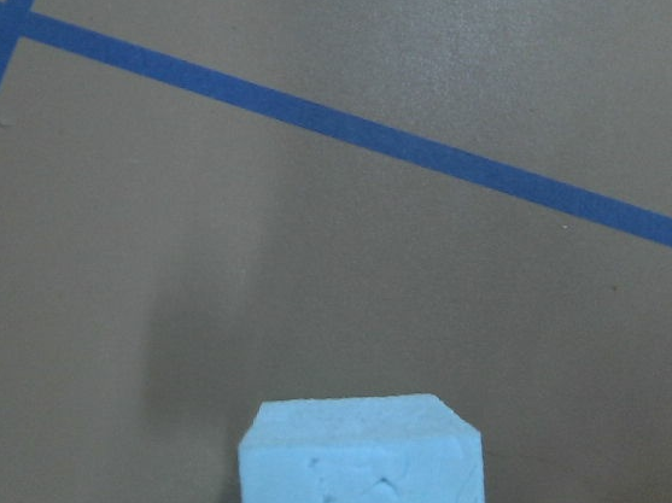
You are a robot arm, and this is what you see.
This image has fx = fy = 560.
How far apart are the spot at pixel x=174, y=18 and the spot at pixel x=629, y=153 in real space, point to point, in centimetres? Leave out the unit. 17.0
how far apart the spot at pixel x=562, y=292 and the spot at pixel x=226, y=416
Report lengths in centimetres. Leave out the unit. 12.4
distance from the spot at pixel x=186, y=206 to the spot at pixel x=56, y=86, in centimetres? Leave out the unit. 6.5
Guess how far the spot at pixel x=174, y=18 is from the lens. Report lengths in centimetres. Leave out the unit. 19.9
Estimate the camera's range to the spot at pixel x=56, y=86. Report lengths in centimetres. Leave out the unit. 19.7
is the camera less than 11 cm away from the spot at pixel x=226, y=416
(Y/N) N.
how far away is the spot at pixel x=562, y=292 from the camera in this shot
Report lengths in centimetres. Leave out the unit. 19.5
